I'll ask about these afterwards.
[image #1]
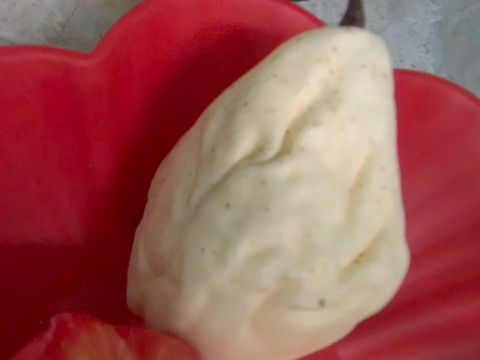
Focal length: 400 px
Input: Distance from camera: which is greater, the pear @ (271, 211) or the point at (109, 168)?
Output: The point at (109, 168)
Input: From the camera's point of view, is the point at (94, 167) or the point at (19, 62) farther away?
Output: The point at (94, 167)
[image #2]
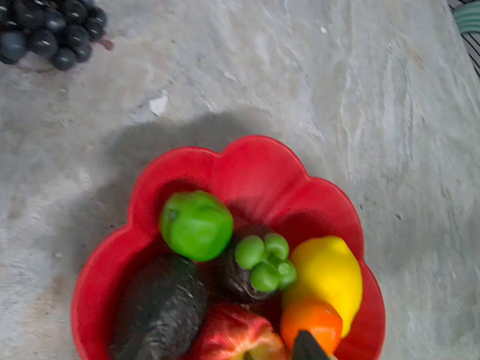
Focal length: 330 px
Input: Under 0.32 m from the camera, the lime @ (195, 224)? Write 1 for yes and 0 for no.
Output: 1
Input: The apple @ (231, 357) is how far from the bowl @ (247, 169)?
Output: ~0.135 m
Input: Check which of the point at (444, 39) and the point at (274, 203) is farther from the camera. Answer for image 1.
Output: The point at (444, 39)
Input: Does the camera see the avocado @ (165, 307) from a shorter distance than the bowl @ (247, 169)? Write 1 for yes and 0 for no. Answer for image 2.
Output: 1
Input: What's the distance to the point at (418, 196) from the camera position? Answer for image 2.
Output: ~0.439 m
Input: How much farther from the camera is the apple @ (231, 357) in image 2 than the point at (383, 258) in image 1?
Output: 0.118 m
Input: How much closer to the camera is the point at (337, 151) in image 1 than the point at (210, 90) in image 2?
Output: 0.228 m
